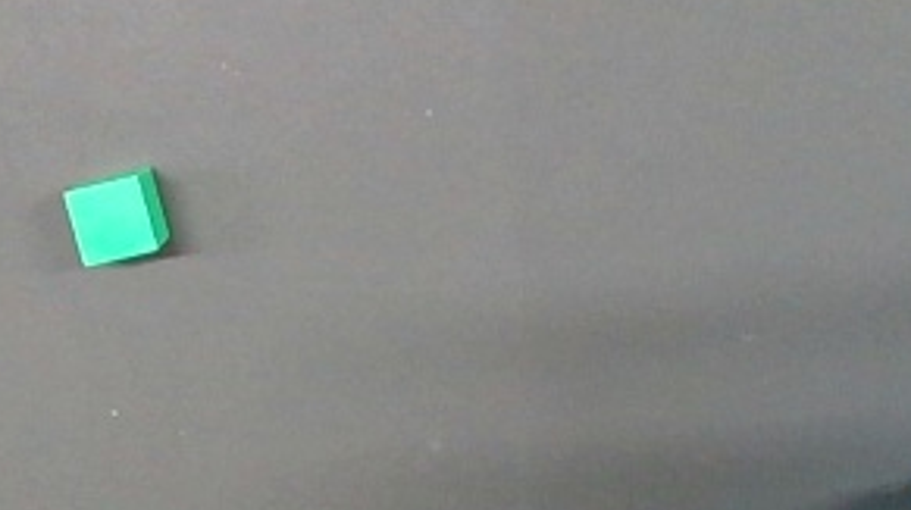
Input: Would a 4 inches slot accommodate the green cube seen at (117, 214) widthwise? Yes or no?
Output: yes
